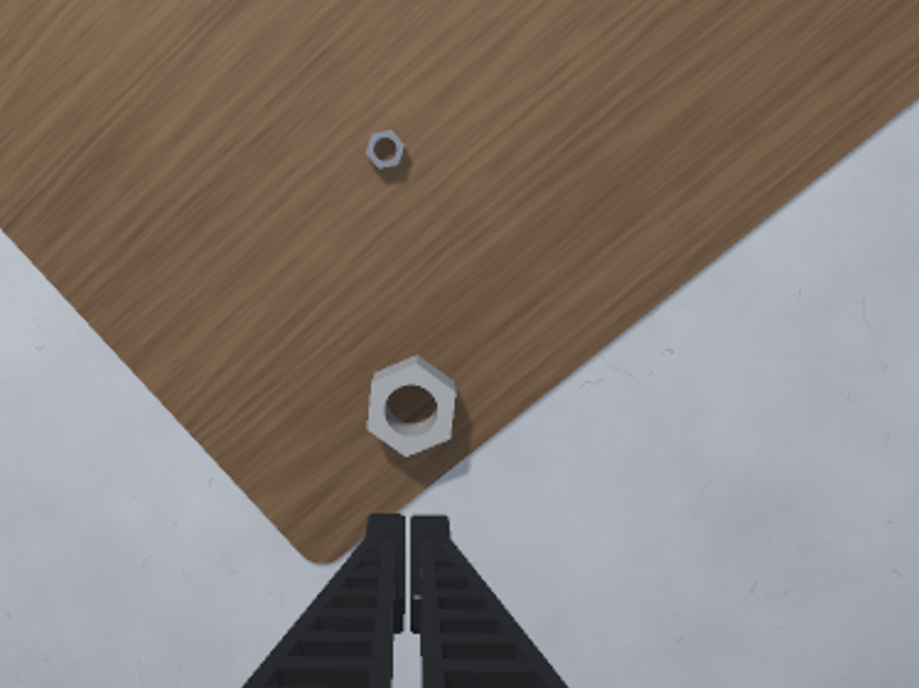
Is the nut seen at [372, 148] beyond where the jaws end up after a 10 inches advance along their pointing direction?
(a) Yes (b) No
b
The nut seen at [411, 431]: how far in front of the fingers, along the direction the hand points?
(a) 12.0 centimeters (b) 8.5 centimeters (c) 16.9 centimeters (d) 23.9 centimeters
a
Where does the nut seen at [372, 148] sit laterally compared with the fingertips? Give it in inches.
0.6 inches left
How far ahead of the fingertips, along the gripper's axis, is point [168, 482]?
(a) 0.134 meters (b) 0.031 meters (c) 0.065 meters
a
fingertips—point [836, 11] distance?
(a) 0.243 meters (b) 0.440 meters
a
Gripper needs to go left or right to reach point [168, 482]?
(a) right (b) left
b
